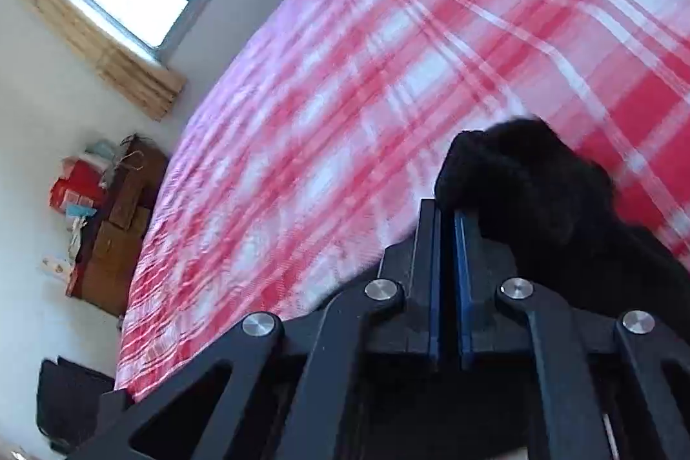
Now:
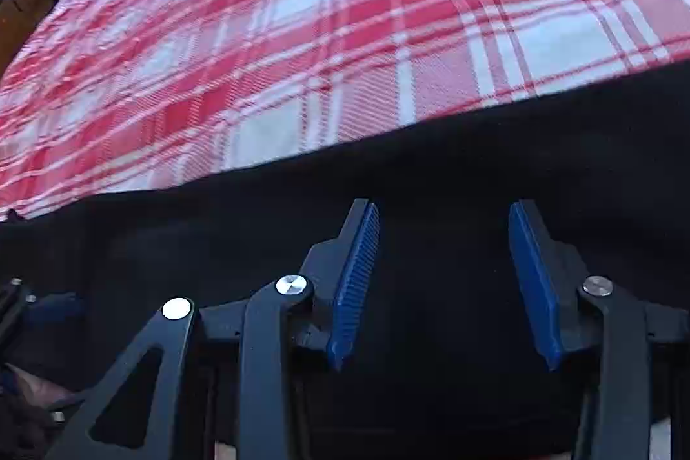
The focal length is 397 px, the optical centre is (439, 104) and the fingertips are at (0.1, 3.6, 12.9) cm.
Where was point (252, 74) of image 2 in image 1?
[306, 251]
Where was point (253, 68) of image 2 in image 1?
[305, 246]
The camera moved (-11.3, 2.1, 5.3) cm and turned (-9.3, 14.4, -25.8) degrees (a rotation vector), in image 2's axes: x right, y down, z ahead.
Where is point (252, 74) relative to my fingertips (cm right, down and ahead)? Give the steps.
Same point in image 1: (306, 251)
Lens distortion: too large to triangulate
Depth ≈ 25.8 cm
Right of the camera ≈ -13.2 cm
Down from the camera ≈ -2.1 cm
Offset = (right, down, depth) - fingertips = (-13.2, -2.1, 25.8) - (0.1, 3.6, 12.9) = (-13.3, -5.7, 12.9) cm
Between the fingers? no
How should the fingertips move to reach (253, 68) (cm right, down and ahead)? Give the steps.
Same point in image 1: (305, 246)
Lens distortion: too large to triangulate
Depth ≈ 26.2 cm
Right of the camera ≈ -13.3 cm
Down from the camera ≈ -2.5 cm
Offset = (right, down, depth) - fingertips = (-13.3, -2.5, 26.2) - (0.1, 3.6, 12.9) = (-13.4, -6.1, 13.3) cm
Between the fingers? no
